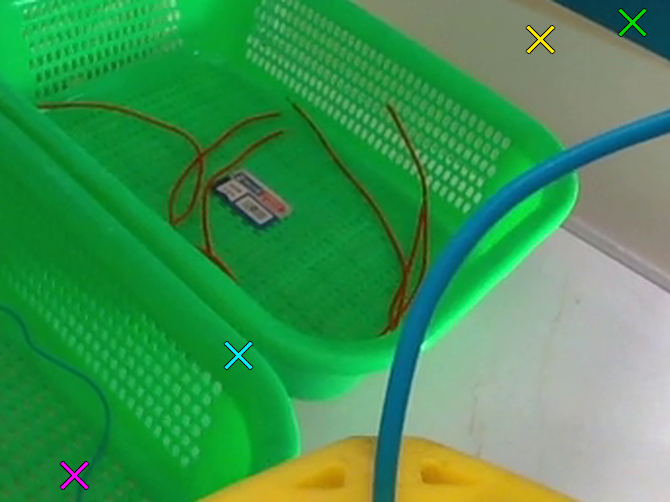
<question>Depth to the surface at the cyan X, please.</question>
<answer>13.7 inches.</answer>
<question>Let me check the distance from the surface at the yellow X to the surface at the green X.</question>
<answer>3.0 inches.</answer>
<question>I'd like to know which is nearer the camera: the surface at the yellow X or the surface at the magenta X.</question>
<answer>The surface at the magenta X.</answer>
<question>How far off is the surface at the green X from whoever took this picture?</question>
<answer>21.9 inches.</answer>
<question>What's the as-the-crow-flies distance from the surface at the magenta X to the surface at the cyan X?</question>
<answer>4.6 inches.</answer>
